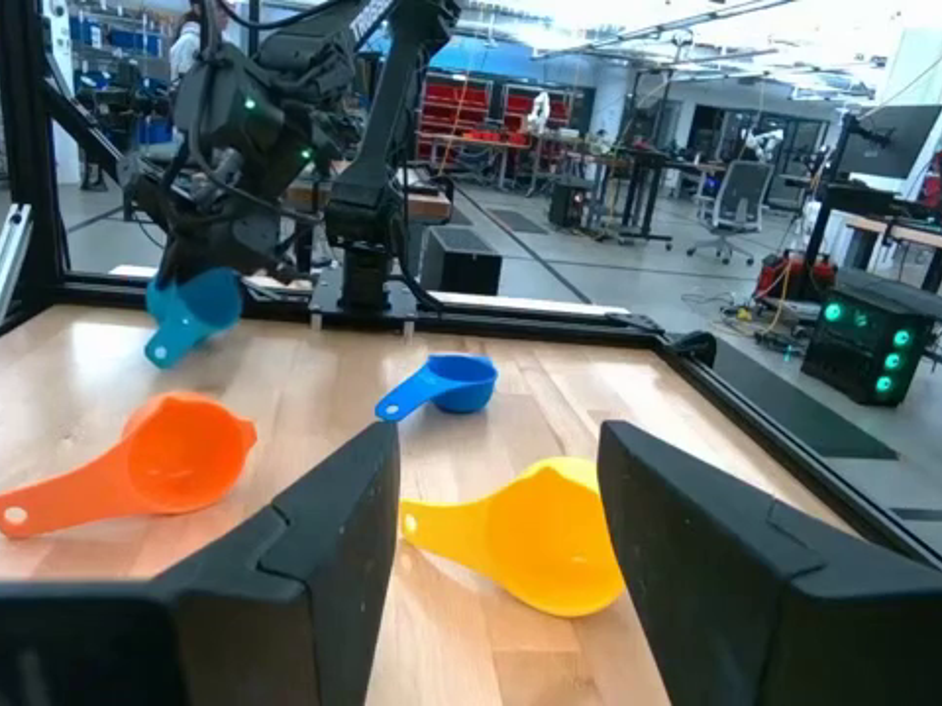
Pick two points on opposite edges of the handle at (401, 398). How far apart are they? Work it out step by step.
Real size: about 6.5 cm
Opposite edges: (375, 413), (441, 378)
Apparent size = sqrt((441 - 375)^2 + (413 - 378)^2) = 75 px
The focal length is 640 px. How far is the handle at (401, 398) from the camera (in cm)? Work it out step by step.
Distance from the camera = focal length * real size / apparent size = 640 * 6.5 / 75 = 55.5 cm
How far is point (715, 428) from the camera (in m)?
0.611
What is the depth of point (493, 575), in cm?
36.1
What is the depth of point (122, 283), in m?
0.766
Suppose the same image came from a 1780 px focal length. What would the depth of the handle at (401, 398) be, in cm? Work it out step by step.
Distance from the camera = focal length * real size / apparent size = 1780 * 6.5 / 75 = 154.3 cm
